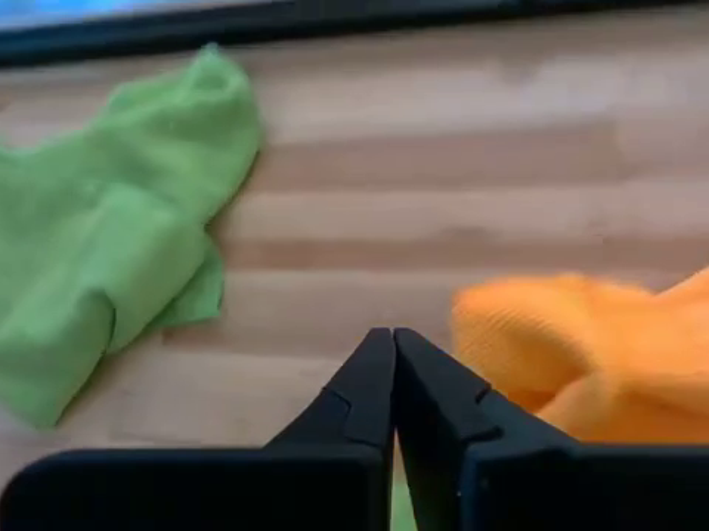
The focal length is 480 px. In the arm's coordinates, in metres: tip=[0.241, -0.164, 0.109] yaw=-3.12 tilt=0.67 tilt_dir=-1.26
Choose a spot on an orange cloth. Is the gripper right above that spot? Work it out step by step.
Orange cloth: pixel (678, 366)
Spot straight below the gripper: (434, 376)
Gap right in the picture ≈ 0.079 m
Gap up in the picture ≈ -0.001 m
Picture right, in the arm's axes = (cos(yaw), sin(yaw)) = (cos(-3.12), sin(-3.12)) = (-1.000, -0.022)
Picture up, in the arm's axes = (-sin(yaw), cos(yaw)) = (0.022, -1.000)
Move = gap right · picture right + gap up · picture up = 0.079 · (-1.000, -0.022) + (-0.001) · (0.022, -1.000) = (-0.079, -0.001) m
New position = tip + move = (0.241, -0.164) + (-0.079, -0.001) = (0.162, -0.165) m
Distance to move = √((-0.079)² + (-0.001)²) = 0.079 m
Lined up (within 0.02 m)? 0.079 ≥ 0.02, so no
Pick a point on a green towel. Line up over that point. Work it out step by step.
Green towel: pixel (45, 248)
Spot straight below the gripper: (434, 376)
Gap right in the picture ≈ -0.199 m
Gap up in the picture ≈ 0.066 m
Picture right, in the arm's axes = (cos(yaw), sin(yaw)) = (cos(-3.12), sin(-3.12)) = (-1.000, -0.022)
Picture up, in the arm's axes = (-sin(yaw), cos(yaw)) = (0.022, -1.000)
Move = gap right · picture right + gap up · picture up = -0.199 · (-1.000, -0.022) + 0.066 · (0.022, -1.000) = (0.200, -0.062) m
New position = tip + move = (0.241, -0.164) + (0.200, -0.062) = (0.441, -0.226) m
Distance to move = √(0.200² + (-0.062)²) = 0.209 m
Already lined up (within 0.02 m)? 0.209 ≥ 0.02, so no
